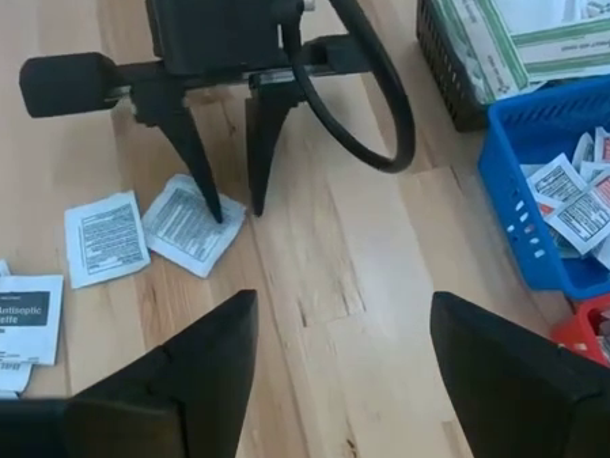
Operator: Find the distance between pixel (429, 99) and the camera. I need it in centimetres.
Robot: Roughly 30.9 centimetres.
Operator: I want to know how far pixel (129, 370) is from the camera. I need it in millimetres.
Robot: Roughly 66 millimetres.
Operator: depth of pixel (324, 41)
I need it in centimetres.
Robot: Roughly 24.9 centimetres.
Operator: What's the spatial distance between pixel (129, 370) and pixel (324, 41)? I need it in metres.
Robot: Roughly 0.226 metres.
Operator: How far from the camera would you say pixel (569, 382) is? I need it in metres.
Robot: Roughly 0.062 metres.
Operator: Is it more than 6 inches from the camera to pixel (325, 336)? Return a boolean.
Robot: True
